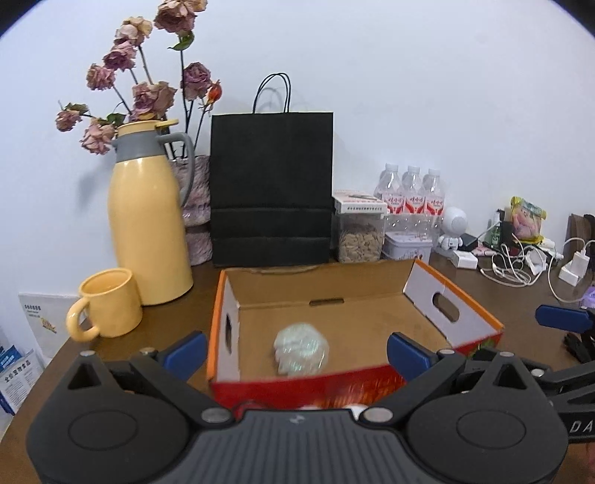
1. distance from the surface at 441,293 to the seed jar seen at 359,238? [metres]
0.226 m.
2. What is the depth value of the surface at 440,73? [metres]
0.522 m.
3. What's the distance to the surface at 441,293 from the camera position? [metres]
0.382 m.
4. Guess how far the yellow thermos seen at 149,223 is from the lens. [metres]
0.401 m.
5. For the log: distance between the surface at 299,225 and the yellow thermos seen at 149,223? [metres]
0.298 m.
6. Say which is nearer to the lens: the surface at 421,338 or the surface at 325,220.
The surface at 421,338.
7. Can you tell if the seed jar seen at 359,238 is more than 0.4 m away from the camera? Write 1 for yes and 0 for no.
1
